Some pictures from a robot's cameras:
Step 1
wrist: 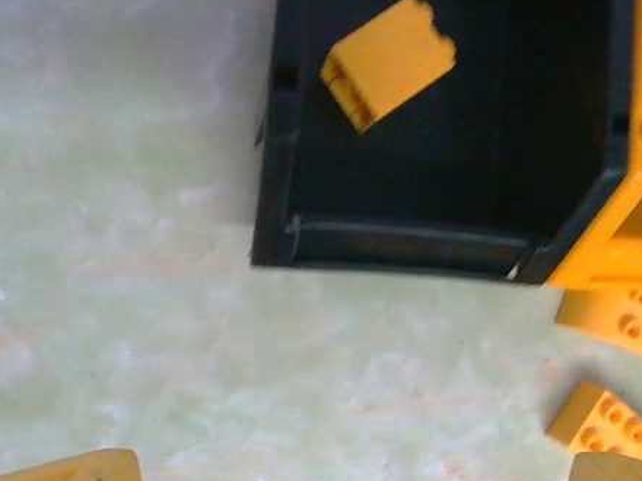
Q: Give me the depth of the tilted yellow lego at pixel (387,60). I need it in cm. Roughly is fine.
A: 22
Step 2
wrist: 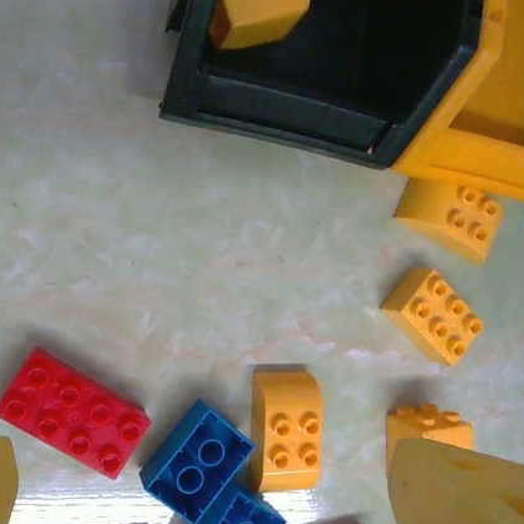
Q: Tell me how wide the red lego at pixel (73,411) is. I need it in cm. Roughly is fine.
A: 3
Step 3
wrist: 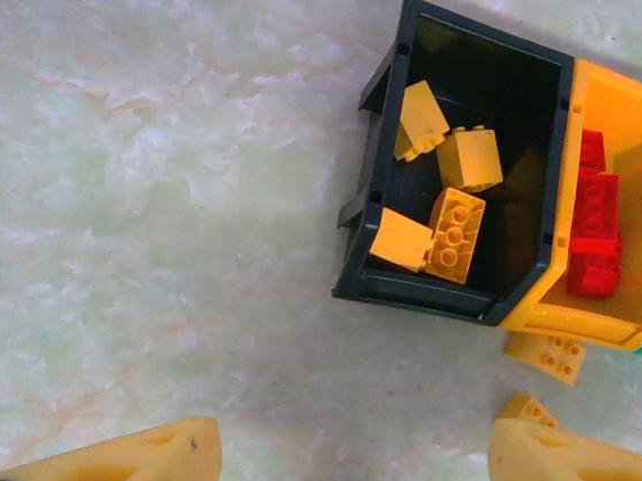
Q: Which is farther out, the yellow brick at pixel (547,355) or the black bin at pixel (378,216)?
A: yellow brick
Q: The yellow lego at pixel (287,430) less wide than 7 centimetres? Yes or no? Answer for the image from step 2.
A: Yes
